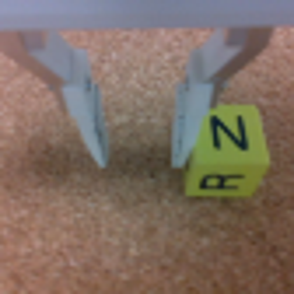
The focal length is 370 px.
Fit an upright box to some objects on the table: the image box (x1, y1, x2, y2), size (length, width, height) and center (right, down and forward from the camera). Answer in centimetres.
- yellow letter cube: [186, 105, 270, 196]; [3.5, 3.2, 3.7]; [3.6, 0.4, 18.3] cm

